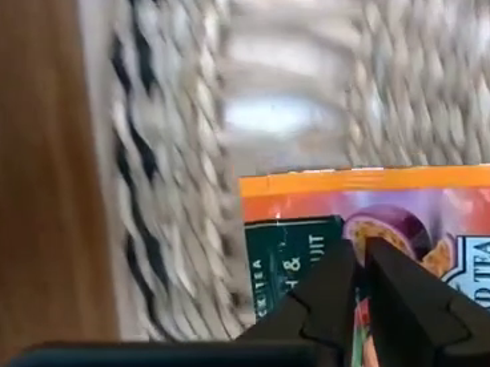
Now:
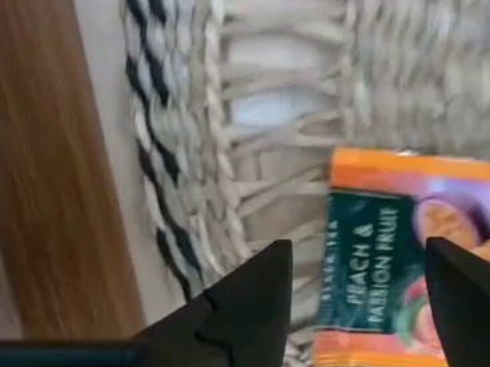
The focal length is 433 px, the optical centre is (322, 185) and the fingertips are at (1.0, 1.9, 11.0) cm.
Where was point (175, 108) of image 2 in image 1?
[160, 100]
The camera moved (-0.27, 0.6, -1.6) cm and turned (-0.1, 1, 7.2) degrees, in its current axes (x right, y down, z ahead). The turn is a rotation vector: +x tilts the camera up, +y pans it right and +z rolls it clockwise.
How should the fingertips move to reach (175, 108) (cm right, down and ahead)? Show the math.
In image 1: (160, 100)
Lens distortion: small
Without the rotation = (160, 100) rotated by (0.1, -1, -7.2) degrees = (142, 120)
Parallax in x = 142 - 175 = -33 px
Pixels from centre = 142 - 322 = -180 px
Depth = (focal length * move right - pixels from centre * move ahead) / parallax = (433 * (-0.27) - (-180) * (-1.6)) / (-33) = (-116.91 - 288) / (-33) = -404.91 / (-33) = 12.3 cm
Right of the camera = (x - centre x) * depth / focal length = (175 - 322) * 12.3 / 433 = -4.2 cm
Down from the camera = (y - centre y) * depth / focal length = (108 - 185) * 12.3 / 433 = -2.2 cm
Offset = (right, down, depth) - fingertips = (-4.2, -2.2, 12.3) - (1.0, 1.9, 11.0) = (-5.2, -4.1, 1.3) cm
Would the fingertips close on that exact spot? no
